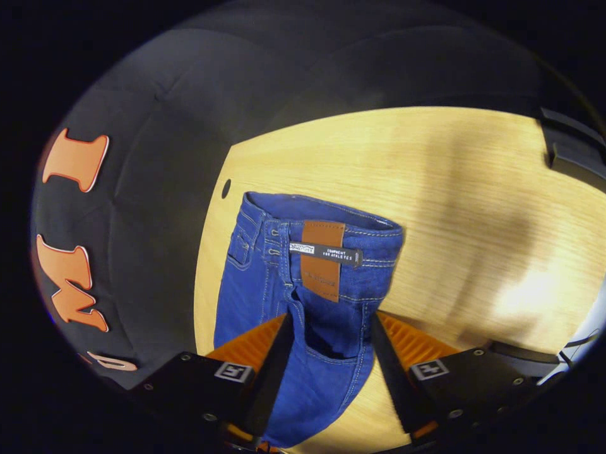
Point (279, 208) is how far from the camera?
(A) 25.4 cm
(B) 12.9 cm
A
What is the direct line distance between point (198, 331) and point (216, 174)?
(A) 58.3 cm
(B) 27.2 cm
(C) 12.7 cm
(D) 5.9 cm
A
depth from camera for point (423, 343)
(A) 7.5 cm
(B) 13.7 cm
A
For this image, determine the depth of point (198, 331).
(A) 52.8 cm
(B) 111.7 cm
A
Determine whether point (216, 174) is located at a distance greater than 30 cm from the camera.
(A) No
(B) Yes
B
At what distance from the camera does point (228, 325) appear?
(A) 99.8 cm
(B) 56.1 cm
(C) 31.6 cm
C
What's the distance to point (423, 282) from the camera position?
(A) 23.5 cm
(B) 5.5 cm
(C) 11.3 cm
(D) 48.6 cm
C
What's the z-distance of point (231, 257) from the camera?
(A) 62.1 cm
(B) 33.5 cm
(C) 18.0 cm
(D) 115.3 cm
B
